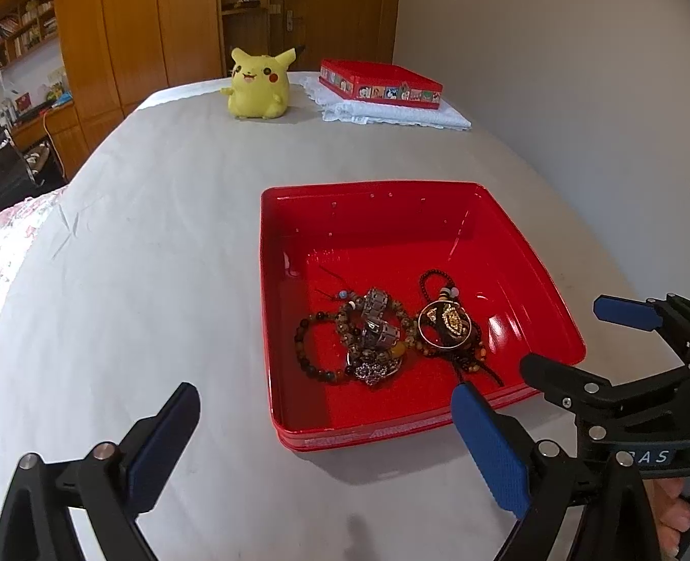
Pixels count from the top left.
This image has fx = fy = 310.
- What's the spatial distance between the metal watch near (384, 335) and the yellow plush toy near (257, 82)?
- I get 53.2cm.
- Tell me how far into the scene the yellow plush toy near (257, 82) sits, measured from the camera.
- Approximately 49.7cm.
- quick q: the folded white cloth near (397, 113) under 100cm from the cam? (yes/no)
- yes
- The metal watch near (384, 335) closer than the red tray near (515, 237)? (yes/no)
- yes
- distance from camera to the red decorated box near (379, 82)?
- 59.2cm or so.
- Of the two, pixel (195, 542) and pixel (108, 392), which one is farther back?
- pixel (108, 392)
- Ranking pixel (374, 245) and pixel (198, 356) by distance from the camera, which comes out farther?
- My answer is pixel (374, 245).
